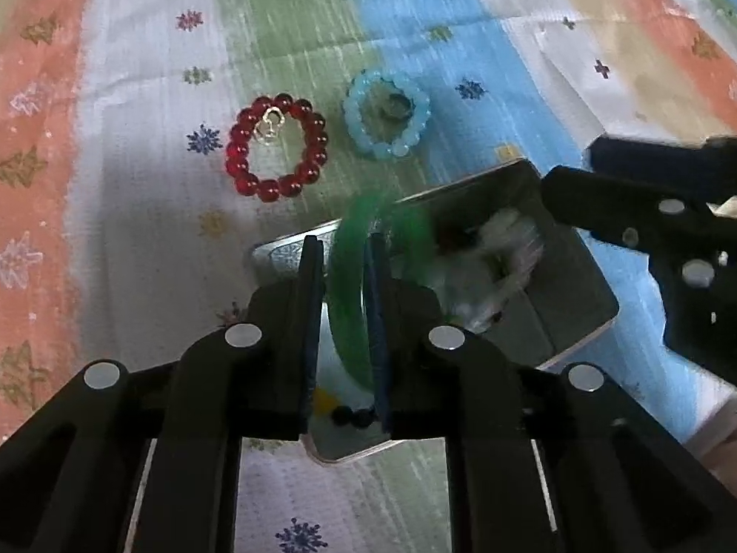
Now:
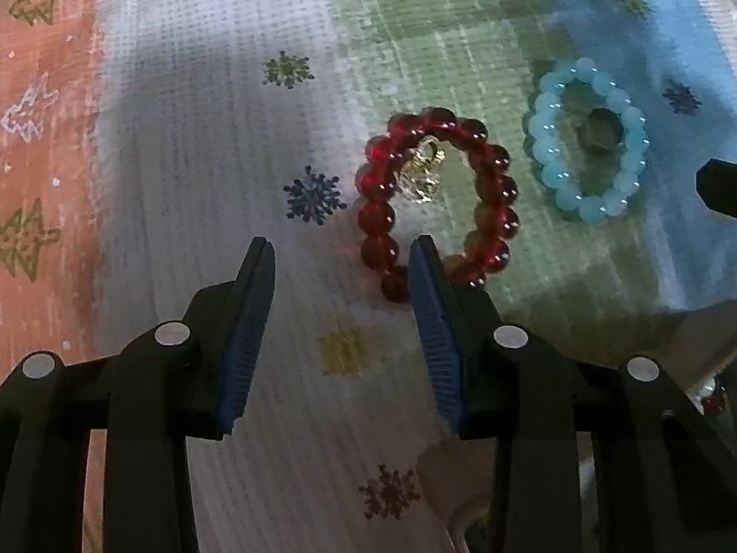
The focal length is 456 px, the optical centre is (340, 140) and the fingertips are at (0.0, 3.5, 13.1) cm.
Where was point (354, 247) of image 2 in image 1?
[224, 167]
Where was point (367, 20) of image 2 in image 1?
[248, 48]
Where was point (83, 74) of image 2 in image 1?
[70, 75]
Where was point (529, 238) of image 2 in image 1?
[337, 167]
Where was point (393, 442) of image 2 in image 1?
[240, 283]
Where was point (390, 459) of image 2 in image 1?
[237, 293]
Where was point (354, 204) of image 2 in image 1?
[227, 145]
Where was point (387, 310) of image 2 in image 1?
[241, 201]
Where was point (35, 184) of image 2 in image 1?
[33, 137]
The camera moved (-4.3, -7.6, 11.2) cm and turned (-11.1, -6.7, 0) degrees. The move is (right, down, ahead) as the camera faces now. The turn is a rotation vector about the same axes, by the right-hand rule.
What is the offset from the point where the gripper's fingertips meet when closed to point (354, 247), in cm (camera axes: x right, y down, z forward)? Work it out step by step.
Same point in image 1: (224, 167)
Lens distortion: small
Corrected for the turn = (224, 167) rotated by (11.1, 6.7, 0) degrees = (279, 79)
Disparity in y = 79 - 247 = -168 px
Pixels from centre = 79 - 140 = -61 px
Depth = (focal length * move down - pixels from centre * move ahead) / disparity = (456 * (-7.6) - (-61) * 11.2) / (-168) = (-3465.6 - (-683.2)) / (-168) = -2782.4 / (-168) = 16.6 cm
Right of the camera = (x - centre x) * depth / focal length = (354 - 340) * 16.6 / 456 = 0.5 cm
Down from the camera = (y - centre y) * depth / focal length = (247 - 140) * 16.6 / 456 = 3.9 cm
From the fingertips = (right, down, depth) - fingertips = (0.5, 3.9, 16.6) - (0.0, 3.5, 13.1) = (0.5, 0.4, 3.5) cm
If I closed now, would that point be between the fingertips? no
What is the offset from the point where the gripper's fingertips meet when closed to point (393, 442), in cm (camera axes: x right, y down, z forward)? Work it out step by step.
Same point in image 1: (240, 283)
Lens distortion: too large to triangulate
Estimated depth: about 13.4 cm
Right of the camera: about 1.9 cm
Down from the camera: about 10.6 cm
From the fingertips = (right, down, depth) - fingertips = (1.9, 10.6, 13.4) - (0.0, 3.5, 13.1) = (1.9, 7.1, 0.3) cm
If I closed now, would that point be between the fingertips? no
